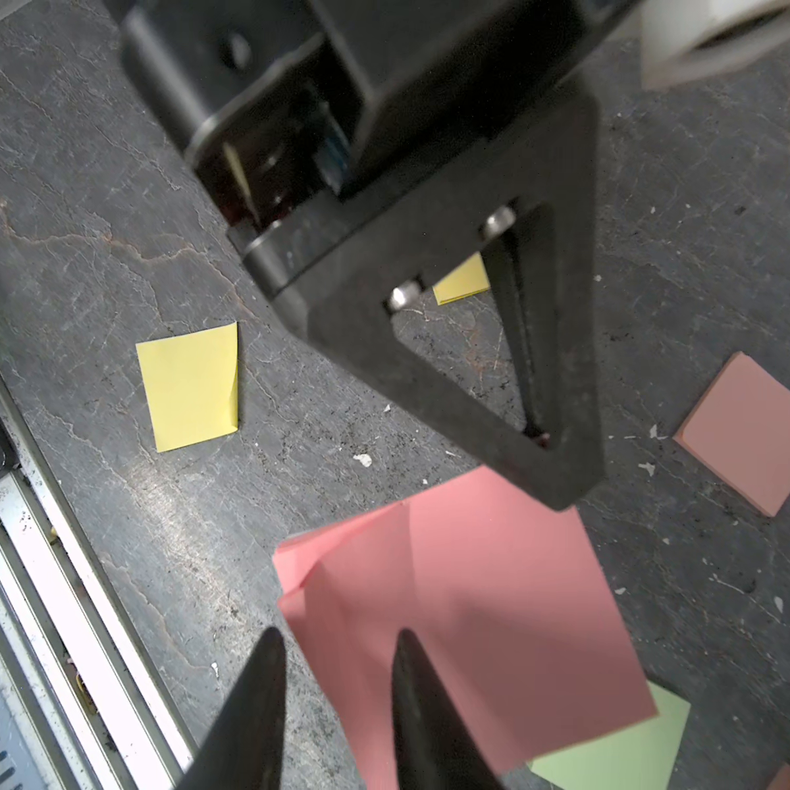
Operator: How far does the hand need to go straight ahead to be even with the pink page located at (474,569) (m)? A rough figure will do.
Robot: Roughly 0.02 m ahead of the tips.
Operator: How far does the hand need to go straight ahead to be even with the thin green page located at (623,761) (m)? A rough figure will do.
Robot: Roughly 0.09 m ahead of the tips.
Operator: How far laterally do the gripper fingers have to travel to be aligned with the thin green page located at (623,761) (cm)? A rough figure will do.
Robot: I'd say 17 cm to the right.
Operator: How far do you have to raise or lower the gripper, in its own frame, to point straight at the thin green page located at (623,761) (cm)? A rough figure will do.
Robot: You'd move 22 cm down.
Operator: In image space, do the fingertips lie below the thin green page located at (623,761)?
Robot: No.
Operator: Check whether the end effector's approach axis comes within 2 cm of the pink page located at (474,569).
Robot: no
